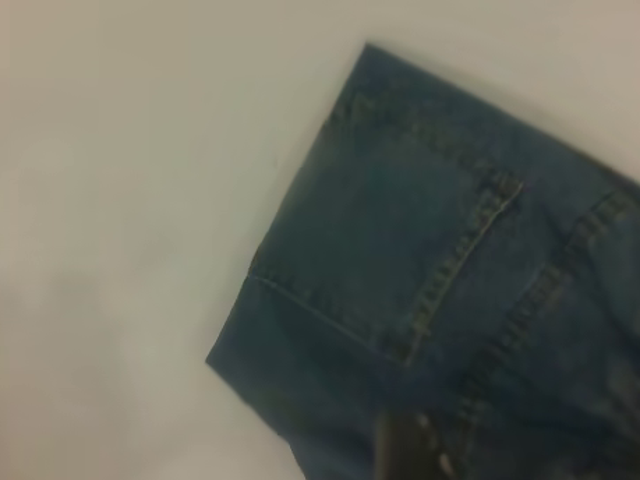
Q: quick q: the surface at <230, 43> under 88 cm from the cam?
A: Yep
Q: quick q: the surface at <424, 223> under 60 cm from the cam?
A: Yep
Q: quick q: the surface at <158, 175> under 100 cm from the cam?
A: Yep
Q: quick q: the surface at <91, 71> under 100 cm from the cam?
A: Yep
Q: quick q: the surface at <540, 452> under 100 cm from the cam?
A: Yep
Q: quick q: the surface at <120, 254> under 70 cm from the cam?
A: Yep
